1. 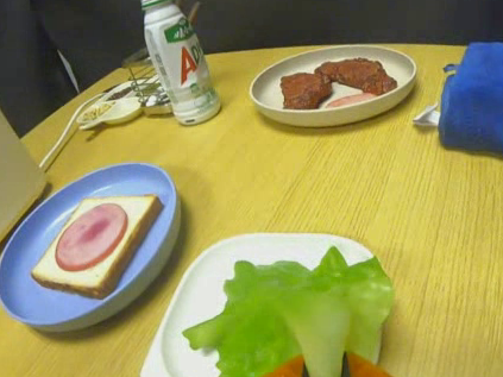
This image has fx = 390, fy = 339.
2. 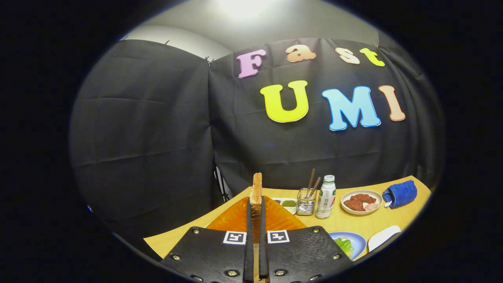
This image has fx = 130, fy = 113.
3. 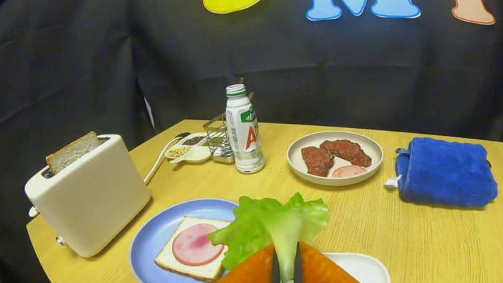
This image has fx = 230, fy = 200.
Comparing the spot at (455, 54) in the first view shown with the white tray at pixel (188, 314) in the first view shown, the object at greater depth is the spot at (455, 54) in the first view shown.
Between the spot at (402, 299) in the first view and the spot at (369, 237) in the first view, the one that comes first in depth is the spot at (402, 299) in the first view.
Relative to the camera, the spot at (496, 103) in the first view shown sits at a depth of 0.287 m.
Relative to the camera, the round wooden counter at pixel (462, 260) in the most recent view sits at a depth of 0.169 m.
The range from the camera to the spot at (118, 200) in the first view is 0.378 m.
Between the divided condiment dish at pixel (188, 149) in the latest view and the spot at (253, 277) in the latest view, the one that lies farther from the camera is the divided condiment dish at pixel (188, 149) in the latest view.
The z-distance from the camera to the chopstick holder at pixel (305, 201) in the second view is 0.436 m.
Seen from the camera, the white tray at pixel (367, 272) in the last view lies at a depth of 0.210 m.
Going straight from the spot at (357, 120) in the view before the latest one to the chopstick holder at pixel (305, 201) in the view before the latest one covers 0.621 m.
